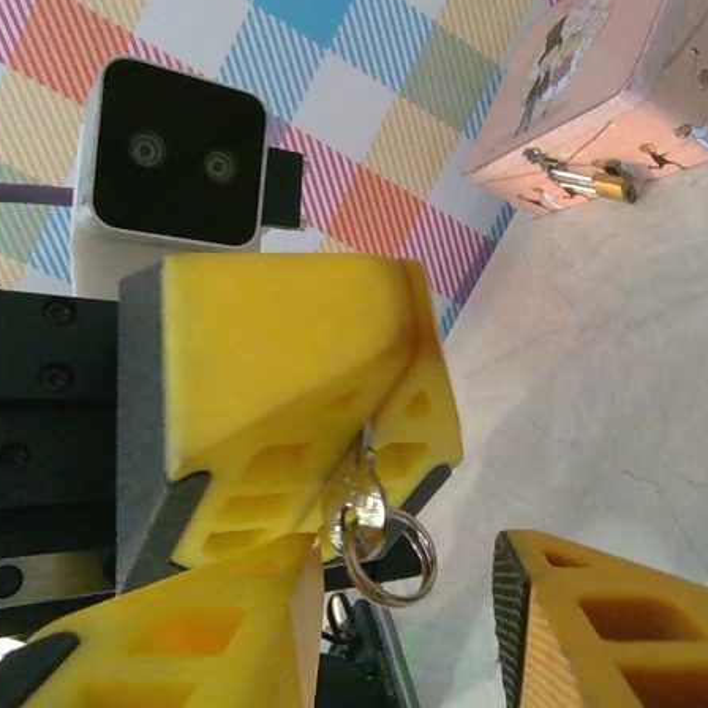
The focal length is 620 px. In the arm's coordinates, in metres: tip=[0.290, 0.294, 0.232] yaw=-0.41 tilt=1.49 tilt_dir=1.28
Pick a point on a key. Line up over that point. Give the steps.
Key: pixel (362, 506)
Spot straight below the gripper: (408, 565)
Error right in the image: about 0.001 m
Error up in the image: about 0.007 m
Image right, in the arm's axes = (cos(yaw), sin(yaw)) = (cos(-0.41), sin(-0.41)) = (0.917, -0.399)
Image up, in the arm's axes = (-sin(yaw), cos(yaw)) = (0.399, 0.917)
Move = error right * image right + error up * image up = 0.001 * (0.917, -0.399) + 0.007 * (0.399, 0.917) = (0.004, 0.006) m
New position = tip + move = (0.290, 0.294) + (0.004, 0.006) = (0.294, 0.300) m
Distance to move = sqrt(0.004^2 + 0.006^2) = 0.007 m
Lined up to begin with (within 0.02 m)? 0.007 < 0.02, so yes
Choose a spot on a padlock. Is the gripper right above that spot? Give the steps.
Padlock: pixel (596, 182)
Spot straight below the gripper: (408, 565)
Error right in the image: about 0.003 m
Error up in the image: about 0.402 m
Image right, in the arm's axes = (cos(yaw), sin(yaw)) = (cos(-0.41), sin(-0.41)) = (0.917, -0.399)
Image up, in the arm's axes = (-sin(yaw), cos(yaw)) = (0.399, 0.917)
Move = error right * image right + error up * image up = 0.003 * (0.917, -0.399) + 0.402 * (0.399, 0.917) = (0.163, 0.367) m
New position = tip + move = (0.290, 0.294) + (0.163, 0.367) = (0.453, 0.661) m
Distance to move = sqrt(0.163^2 + 0.367^2) = 0.402 m
Lined up (within 0.02 m)? 0.402 >= 0.02, so no
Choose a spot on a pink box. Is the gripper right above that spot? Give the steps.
Pink box: pixel (645, 60)
Spot straight below the gripper: (408, 565)
Error right in the image: about 0.085 m
Error up in the image: about 0.362 m
Image right, in the arm's axes = (cos(yaw), sin(yaw)) = (cos(-0.41), sin(-0.41)) = (0.917, -0.399)
Image up, in the arm's axes = (-sin(yaw), cos(yaw)) = (0.399, 0.917)
Move = error right * image right + error up * image up = 0.085 * (0.917, -0.399) + 0.362 * (0.399, 0.917) = (0.222, 0.298) m
New position = tip + move = (0.290, 0.294) + (0.222, 0.298) = (0.512, 0.592) m
Distance to move = sqrt(0.222^2 + 0.298^2) = 0.372 m
Lined up (within 0.02 m)? 0.372 >= 0.02, so no
